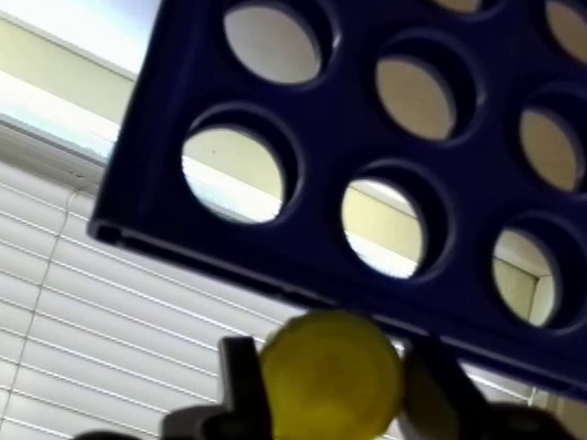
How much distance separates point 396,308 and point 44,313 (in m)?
0.499

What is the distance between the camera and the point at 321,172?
0.515 ft

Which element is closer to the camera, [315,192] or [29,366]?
[315,192]

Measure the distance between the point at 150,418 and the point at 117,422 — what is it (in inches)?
1.11

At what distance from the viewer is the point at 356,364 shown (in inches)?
5.99

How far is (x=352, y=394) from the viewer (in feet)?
0.495

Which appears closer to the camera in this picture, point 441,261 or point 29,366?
point 441,261

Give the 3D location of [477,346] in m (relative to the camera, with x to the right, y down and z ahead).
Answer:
(0.034, 0.024, 0.157)

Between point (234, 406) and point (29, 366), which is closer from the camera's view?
point (234, 406)

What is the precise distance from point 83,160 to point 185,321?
15.6cm

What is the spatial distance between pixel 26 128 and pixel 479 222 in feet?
1.711

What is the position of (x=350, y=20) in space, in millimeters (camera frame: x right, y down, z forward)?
(10, -39, 166)

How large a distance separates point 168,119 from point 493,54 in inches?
2.74

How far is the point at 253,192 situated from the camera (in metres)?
0.742

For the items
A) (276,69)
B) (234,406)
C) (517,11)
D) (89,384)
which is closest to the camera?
(234,406)

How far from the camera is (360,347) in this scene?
15.3cm

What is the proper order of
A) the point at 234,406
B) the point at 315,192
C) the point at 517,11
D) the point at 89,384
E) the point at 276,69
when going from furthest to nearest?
the point at 89,384 → the point at 276,69 → the point at 517,11 → the point at 315,192 → the point at 234,406

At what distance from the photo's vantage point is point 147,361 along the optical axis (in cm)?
64.1

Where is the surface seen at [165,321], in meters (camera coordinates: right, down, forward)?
(-0.105, 0.084, 0.656)

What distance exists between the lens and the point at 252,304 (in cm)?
69.8

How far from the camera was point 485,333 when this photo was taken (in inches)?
6.18

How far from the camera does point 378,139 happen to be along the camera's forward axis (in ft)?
0.530
